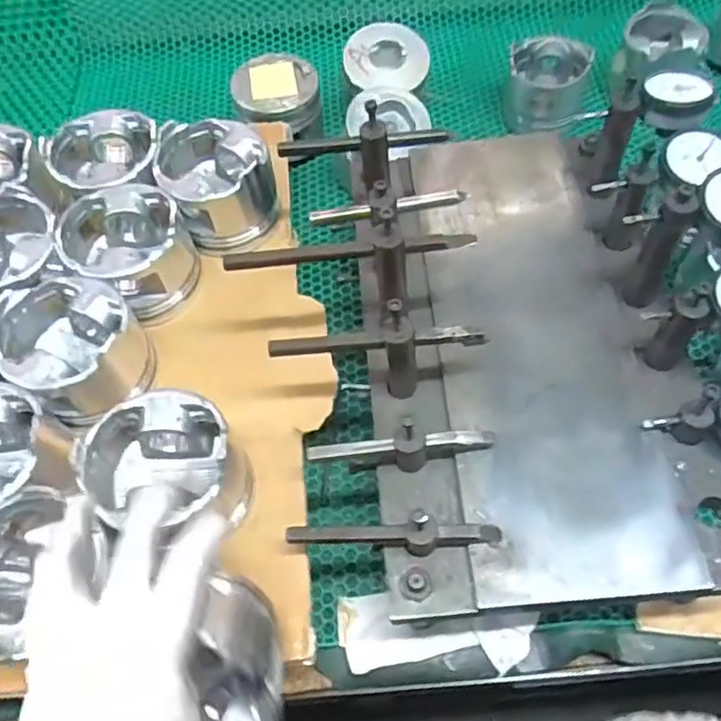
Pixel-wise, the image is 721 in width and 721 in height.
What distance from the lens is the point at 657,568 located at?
0.422m

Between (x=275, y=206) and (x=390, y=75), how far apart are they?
0.278 m

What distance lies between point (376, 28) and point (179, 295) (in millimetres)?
446

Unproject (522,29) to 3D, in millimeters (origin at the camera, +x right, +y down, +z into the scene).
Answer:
(234, -480, 937)

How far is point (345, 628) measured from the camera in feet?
1.728

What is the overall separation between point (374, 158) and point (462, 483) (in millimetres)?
279

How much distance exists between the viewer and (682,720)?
0.378 m

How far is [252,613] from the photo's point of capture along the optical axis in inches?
15.38

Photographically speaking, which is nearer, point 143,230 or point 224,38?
point 143,230

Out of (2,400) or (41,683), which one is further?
(2,400)

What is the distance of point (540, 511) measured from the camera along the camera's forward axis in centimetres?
44.4

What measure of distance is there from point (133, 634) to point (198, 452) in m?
0.174

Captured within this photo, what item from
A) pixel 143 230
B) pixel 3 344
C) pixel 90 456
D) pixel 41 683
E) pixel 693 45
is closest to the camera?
pixel 41 683

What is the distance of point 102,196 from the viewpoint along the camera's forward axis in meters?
0.561

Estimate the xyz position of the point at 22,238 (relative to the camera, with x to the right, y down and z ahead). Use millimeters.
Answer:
(-290, -105, 554)

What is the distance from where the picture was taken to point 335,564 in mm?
561

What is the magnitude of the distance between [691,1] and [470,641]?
87.1cm

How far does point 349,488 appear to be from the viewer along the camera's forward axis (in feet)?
1.969

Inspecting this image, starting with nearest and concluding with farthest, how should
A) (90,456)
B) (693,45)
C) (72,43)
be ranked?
(90,456)
(693,45)
(72,43)

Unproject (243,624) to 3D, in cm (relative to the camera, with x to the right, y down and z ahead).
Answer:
(-6.9, 15.6, 38.0)

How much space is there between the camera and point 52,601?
0.330m

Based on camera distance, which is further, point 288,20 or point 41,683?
point 288,20

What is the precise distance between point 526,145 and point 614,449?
1.020 ft
